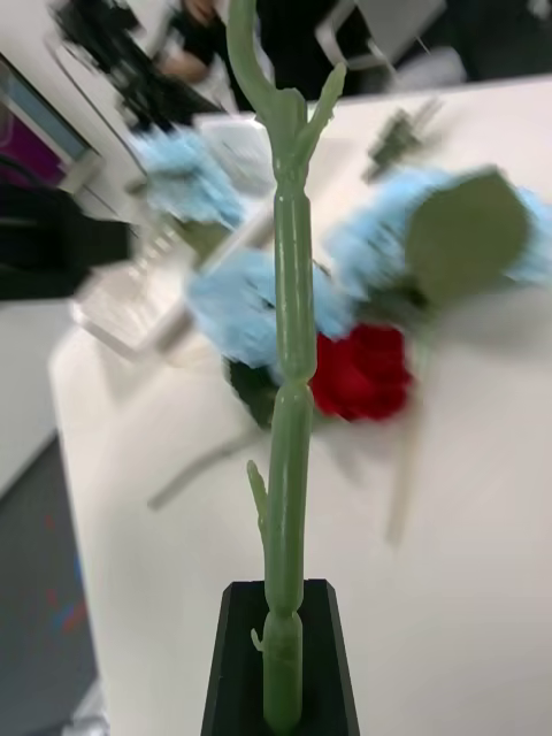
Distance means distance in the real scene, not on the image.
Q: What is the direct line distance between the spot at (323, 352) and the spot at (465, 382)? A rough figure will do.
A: 11 centimeters.
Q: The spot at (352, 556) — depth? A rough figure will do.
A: 31 centimeters.
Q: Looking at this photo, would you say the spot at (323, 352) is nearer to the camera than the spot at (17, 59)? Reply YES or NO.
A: YES.
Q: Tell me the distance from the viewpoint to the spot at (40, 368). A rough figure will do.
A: 243 centimeters.
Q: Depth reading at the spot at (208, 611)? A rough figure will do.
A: 36 centimeters.
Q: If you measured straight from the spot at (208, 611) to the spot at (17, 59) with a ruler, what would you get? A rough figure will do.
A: 225 centimeters.
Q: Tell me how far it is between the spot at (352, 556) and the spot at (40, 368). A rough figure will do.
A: 249 centimeters.
